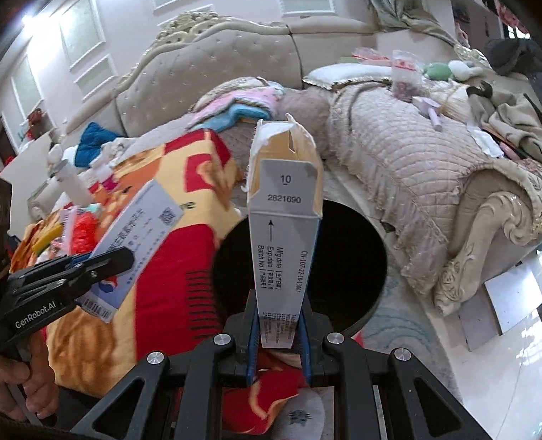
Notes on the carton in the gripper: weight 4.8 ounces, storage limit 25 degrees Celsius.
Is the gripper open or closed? Closed on a carton
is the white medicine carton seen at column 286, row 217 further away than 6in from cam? No.
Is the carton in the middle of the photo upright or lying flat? Upright
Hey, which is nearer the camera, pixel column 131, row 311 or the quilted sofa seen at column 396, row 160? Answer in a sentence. Of the two, pixel column 131, row 311 and the quilted sofa seen at column 396, row 160, the one nearest the camera is pixel column 131, row 311.
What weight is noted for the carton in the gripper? 4.8 ounces
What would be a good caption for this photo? A gripper holds up a tall, narrow carton in a cluttered living room with beige sofas.
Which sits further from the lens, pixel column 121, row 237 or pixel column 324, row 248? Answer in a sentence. Given pixel column 324, row 248 and pixel column 121, row 237, the farther one from the lens is pixel column 324, row 248.
